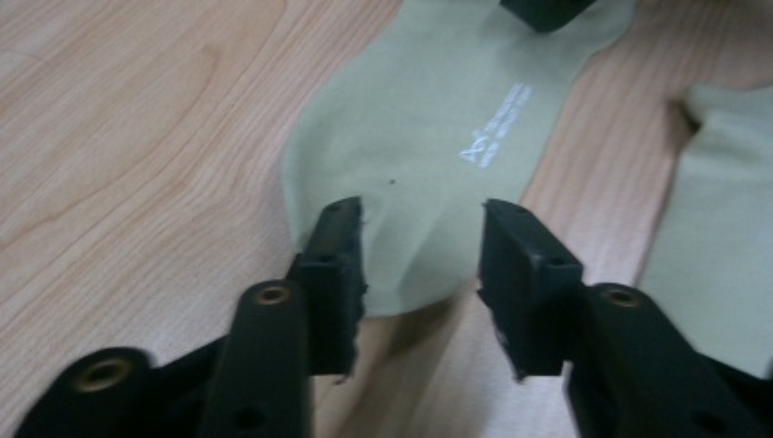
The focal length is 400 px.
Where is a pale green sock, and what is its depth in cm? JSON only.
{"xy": [422, 132], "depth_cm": 14.5}
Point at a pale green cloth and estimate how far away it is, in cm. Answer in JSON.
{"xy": [706, 278], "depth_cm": 12.6}
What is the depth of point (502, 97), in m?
0.153
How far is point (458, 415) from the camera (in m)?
0.108
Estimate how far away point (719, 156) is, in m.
0.146
